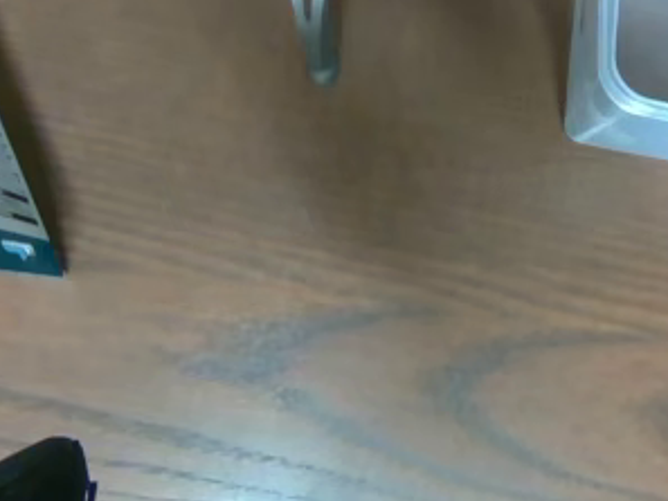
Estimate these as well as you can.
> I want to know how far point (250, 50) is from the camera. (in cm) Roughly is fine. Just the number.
36
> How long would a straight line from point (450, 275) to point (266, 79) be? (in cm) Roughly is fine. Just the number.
13
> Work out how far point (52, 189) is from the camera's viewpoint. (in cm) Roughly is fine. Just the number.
36
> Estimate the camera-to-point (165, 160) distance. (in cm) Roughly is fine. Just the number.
36
